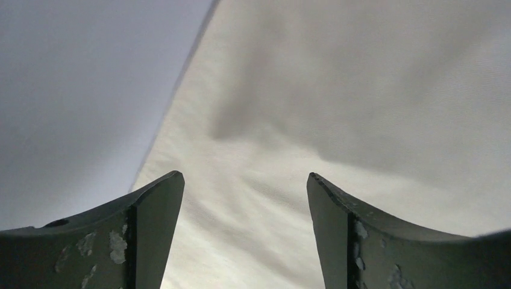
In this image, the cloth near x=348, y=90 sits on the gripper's right.
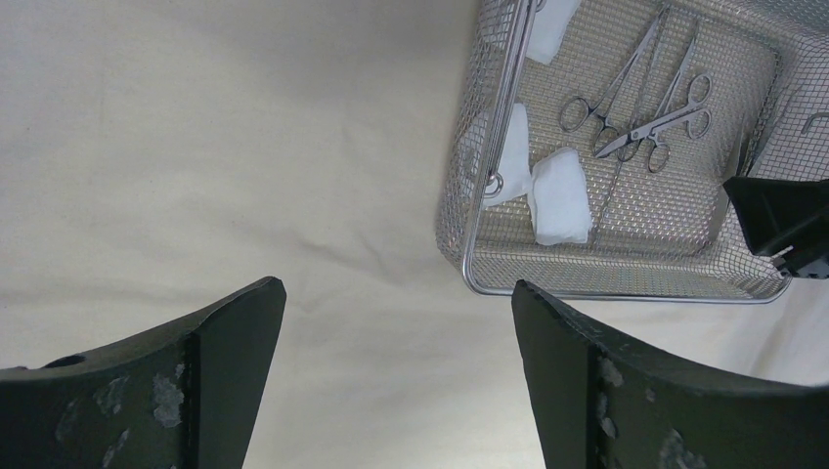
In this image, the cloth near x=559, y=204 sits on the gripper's right.
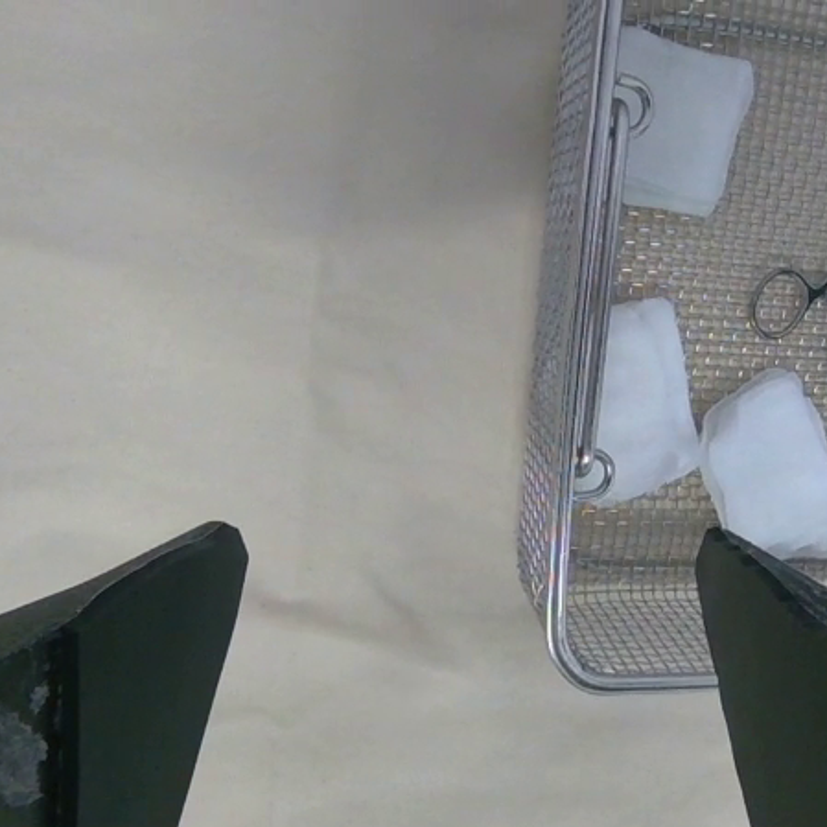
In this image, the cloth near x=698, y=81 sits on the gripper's right.
